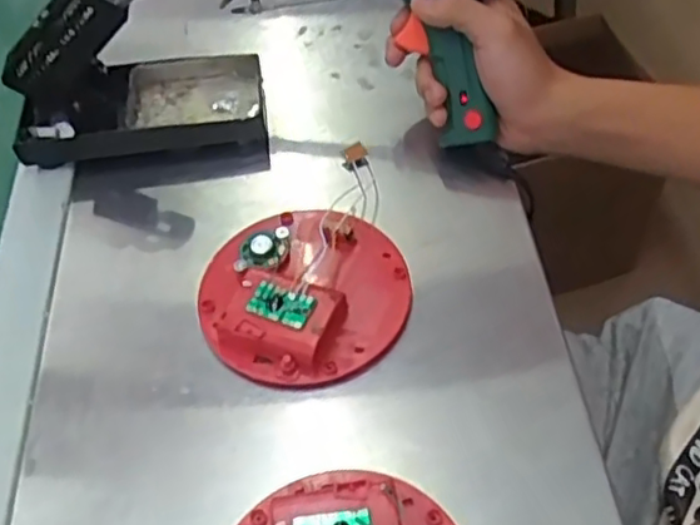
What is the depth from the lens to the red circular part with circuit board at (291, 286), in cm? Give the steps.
Edge pixels: (196, 297), (412, 297)
True size across the line of sight: about 12.7 cm
Size in the image = 412 - 196 = 216 px
Focal length: about 760 px
Depth = focal length * true size / size in the image = 760 * 12.7 / 216 = 44.7 cm
